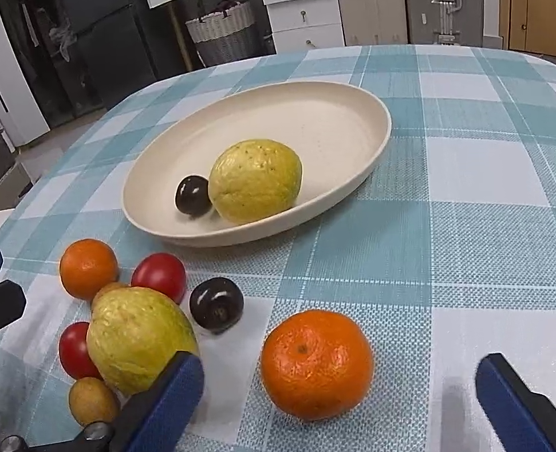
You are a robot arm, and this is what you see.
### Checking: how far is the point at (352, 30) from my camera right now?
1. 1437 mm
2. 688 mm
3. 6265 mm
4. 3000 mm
1.

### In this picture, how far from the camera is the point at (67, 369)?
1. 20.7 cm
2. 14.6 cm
2.

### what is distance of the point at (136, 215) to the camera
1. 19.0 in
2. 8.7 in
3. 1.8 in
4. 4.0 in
2.

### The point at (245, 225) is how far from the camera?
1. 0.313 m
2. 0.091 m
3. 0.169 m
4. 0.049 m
3.

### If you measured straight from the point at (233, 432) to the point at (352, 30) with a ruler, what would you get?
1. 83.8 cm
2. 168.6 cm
2.

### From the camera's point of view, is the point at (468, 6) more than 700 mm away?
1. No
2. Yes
2.

